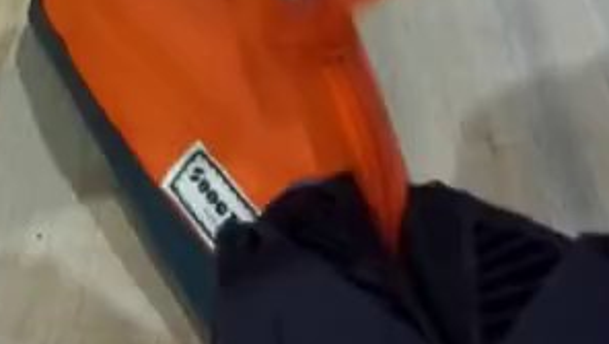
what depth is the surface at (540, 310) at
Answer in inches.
6.0
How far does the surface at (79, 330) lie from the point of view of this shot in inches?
9.6
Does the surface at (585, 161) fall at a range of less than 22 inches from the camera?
Yes.
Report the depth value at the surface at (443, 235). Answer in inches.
7.0
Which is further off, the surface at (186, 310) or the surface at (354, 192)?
surface at (186, 310)
